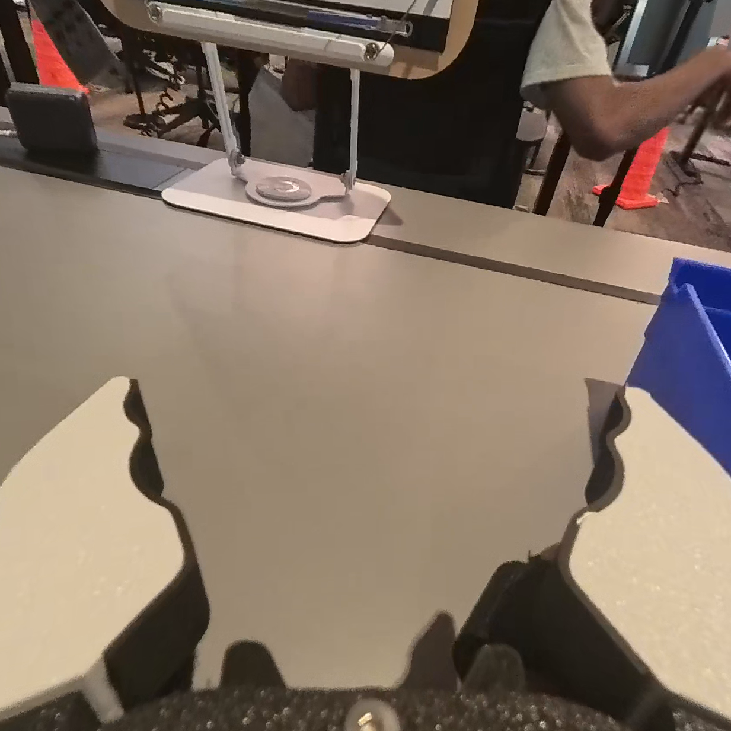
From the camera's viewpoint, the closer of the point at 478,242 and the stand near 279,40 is the stand near 279,40.
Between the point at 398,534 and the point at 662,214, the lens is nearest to the point at 398,534.
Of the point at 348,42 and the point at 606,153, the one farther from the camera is the point at 606,153.
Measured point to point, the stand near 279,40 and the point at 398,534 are 417 mm apart.
